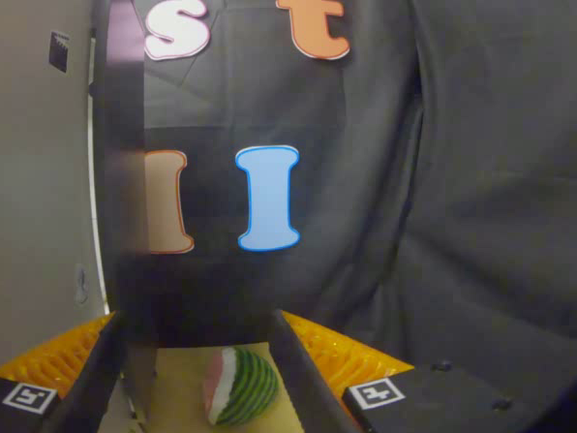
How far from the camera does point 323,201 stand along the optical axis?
84.8 cm

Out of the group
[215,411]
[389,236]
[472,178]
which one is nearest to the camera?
[215,411]

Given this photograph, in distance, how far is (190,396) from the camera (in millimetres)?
610

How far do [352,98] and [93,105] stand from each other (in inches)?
27.06

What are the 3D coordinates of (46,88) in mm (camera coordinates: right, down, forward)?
(-191, -120, 182)

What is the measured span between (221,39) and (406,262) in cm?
86.0

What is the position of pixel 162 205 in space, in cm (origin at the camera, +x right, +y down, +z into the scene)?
(-30.7, -2.8, 73.2)

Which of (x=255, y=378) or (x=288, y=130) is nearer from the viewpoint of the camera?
(x=255, y=378)

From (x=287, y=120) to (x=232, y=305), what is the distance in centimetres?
59.0

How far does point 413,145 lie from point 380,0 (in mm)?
504

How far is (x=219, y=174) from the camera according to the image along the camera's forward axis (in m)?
0.760

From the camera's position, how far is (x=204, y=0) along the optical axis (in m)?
0.632

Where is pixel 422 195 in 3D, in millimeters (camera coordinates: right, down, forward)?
(381, -59, 837)

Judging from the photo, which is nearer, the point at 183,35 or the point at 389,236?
the point at 183,35

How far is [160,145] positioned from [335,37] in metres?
0.586

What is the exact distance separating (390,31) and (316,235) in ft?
2.301

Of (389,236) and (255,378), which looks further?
(389,236)

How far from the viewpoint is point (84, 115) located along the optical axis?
10.45 inches

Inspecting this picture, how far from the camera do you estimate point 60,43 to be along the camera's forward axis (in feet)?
0.612

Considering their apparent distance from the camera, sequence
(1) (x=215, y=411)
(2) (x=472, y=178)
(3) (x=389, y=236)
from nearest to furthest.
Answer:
(1) (x=215, y=411) → (2) (x=472, y=178) → (3) (x=389, y=236)

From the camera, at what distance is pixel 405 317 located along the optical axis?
88.5cm

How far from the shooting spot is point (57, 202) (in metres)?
0.220

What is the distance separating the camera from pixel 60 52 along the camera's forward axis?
7.51 inches
